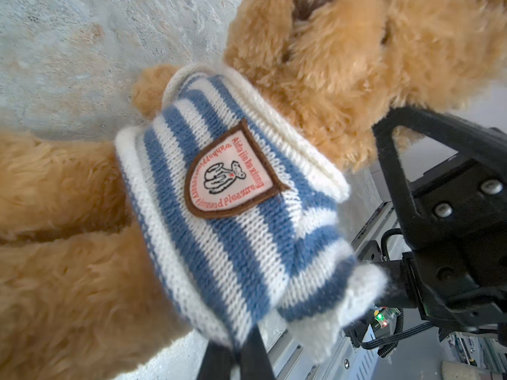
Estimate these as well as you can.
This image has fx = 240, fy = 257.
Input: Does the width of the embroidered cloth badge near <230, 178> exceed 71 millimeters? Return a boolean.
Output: False
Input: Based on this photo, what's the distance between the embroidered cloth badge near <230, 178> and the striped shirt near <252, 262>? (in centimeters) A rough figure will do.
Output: About 3 centimeters.
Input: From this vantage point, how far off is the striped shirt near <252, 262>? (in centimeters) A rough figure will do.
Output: About 8 centimeters.
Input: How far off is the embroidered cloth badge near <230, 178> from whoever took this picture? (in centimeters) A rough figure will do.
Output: About 9 centimeters.
